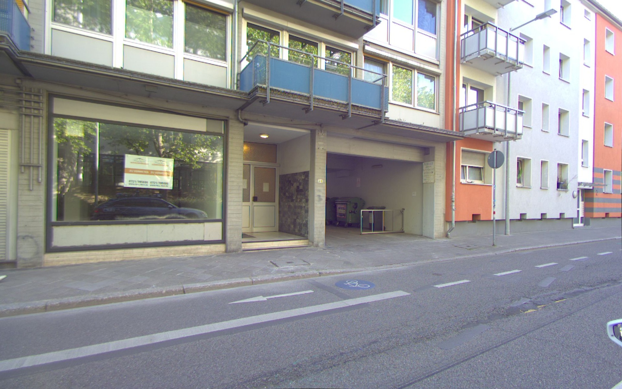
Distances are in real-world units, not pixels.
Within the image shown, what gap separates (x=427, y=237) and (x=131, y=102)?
33.0 ft

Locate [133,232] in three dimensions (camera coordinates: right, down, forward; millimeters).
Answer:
(-4067, 774, 7198)

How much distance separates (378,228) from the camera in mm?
14142

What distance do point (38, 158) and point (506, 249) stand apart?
41.1 feet

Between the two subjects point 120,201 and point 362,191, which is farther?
point 120,201

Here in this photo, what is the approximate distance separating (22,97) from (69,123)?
2.89 feet

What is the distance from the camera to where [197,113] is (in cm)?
777

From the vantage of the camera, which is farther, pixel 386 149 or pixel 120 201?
pixel 120 201

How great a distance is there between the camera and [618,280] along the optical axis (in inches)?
247

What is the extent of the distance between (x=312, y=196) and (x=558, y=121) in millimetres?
16037

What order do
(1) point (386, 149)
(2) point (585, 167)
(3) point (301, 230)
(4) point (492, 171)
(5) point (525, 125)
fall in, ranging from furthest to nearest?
(2) point (585, 167)
(5) point (525, 125)
(4) point (492, 171)
(1) point (386, 149)
(3) point (301, 230)

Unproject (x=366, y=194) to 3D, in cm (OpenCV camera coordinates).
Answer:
(260, -10, 1567)

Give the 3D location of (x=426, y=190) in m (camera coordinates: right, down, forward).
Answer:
(4.37, -0.25, 12.36)

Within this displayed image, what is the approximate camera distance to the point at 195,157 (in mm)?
11631

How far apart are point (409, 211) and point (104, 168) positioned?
1713 centimetres

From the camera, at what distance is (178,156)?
1303cm

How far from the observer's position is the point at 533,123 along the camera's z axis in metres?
15.4

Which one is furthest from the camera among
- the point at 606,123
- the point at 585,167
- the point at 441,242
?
the point at 606,123

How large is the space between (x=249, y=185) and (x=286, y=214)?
1624mm

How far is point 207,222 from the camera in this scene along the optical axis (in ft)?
26.2

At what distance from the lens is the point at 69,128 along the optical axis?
6838 millimetres

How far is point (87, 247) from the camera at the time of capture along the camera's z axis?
6.74 metres

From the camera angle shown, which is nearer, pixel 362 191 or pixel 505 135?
pixel 505 135
